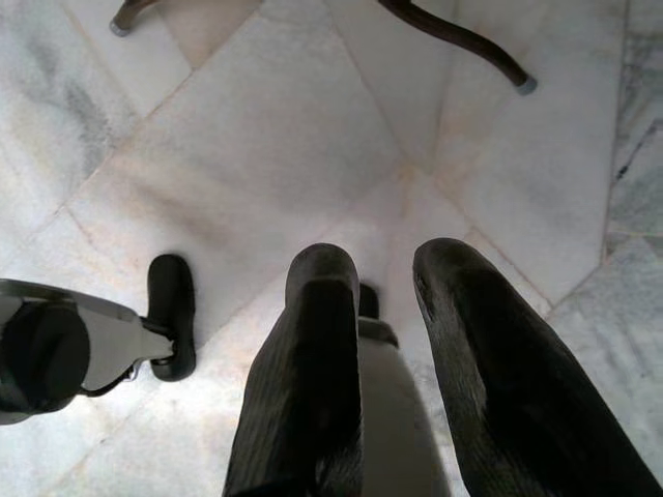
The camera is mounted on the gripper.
Operator: Guess how far point x=384, y=106 is from the lens. Answer in mm. A rough figure will do.
Robot: around 625 mm
Operator: How far does point x=598, y=188 sit from point x=573, y=273? Answer in mm. A rough figure will do.
Robot: around 130 mm
Operator: Tell me how far into the scene point x=217, y=286 sits, measured from the camera. Answer in mm. A rough figure will do.
Robot: around 648 mm
Operator: what is distance of point x=256, y=309 to the camera
Answer in mm. A rough figure will do.
Robot: around 643 mm
Operator: What's the distance between point x=256, y=309 and point x=384, y=106? Answer in mm. A rough figure will do.
Robot: around 364 mm
Operator: Depth of point x=573, y=273 from the viewer? Answer in mm. A rough figure will do.
Robot: around 618 mm
Operator: Tell me how far into the scene point x=6, y=83 sits, measured from the camera. Answer in mm. A rough figure will do.
Robot: around 671 mm
